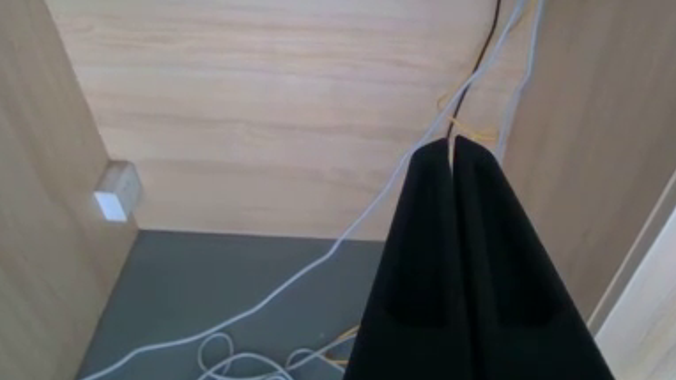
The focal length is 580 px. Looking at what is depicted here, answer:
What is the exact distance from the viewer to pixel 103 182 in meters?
1.12

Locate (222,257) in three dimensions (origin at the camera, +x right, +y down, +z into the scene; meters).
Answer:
(-0.233, 0.140, 1.253)

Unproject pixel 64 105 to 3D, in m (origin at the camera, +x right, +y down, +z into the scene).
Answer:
(-0.432, -0.136, 1.000)

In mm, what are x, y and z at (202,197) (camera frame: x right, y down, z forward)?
(-264, 15, 1215)

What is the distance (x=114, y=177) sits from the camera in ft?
3.69

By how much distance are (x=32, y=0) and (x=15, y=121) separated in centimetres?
17.5

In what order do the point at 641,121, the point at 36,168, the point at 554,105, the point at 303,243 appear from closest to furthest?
1. the point at 641,121
2. the point at 554,105
3. the point at 36,168
4. the point at 303,243

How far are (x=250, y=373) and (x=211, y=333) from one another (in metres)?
0.11

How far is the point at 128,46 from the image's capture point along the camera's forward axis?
0.97 m

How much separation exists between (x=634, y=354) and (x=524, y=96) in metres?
0.42

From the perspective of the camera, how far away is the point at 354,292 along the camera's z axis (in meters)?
1.19

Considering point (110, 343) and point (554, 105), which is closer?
point (554, 105)

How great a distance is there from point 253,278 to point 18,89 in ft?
1.77

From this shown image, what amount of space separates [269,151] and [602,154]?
0.66 meters

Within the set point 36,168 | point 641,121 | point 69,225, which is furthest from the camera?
point 69,225

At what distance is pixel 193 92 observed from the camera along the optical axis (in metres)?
1.02

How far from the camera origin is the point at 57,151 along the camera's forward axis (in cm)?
99.0

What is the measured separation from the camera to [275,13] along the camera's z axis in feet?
2.92

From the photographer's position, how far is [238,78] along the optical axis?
0.99 meters

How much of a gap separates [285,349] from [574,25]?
767 mm

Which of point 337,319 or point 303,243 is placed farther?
point 303,243

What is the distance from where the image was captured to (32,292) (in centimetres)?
97.0

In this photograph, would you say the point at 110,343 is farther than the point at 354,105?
Yes
